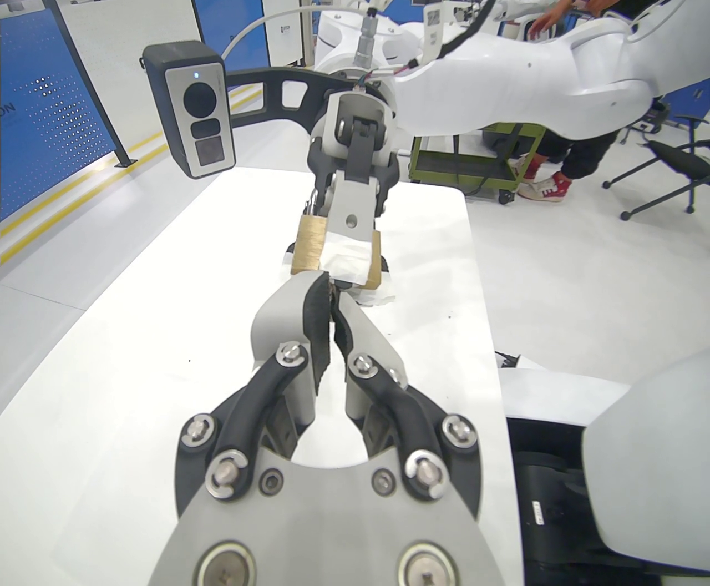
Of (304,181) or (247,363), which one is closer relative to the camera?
(247,363)

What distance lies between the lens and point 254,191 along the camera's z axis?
0.602 m

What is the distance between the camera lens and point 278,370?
0.078 metres

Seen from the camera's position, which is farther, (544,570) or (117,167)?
(117,167)

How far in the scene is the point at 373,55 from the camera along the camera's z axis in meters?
0.186

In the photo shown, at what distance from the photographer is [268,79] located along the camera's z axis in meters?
0.168

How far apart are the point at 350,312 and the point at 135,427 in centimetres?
31.8

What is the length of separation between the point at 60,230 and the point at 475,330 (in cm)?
227.3

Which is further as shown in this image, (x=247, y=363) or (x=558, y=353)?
(x=558, y=353)

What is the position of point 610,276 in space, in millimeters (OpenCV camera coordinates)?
(1428, -101, 1287)

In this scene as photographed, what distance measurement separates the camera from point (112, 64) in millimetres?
1731

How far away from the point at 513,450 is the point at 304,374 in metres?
0.716

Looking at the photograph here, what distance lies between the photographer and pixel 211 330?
36.7 centimetres

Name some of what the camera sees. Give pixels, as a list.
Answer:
- green cart (460, 161)

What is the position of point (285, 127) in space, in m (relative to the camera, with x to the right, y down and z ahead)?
(-0.507, -1.724, 2.663)

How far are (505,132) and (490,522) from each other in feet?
5.651

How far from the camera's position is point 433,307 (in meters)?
0.393

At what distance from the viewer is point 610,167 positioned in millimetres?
2146
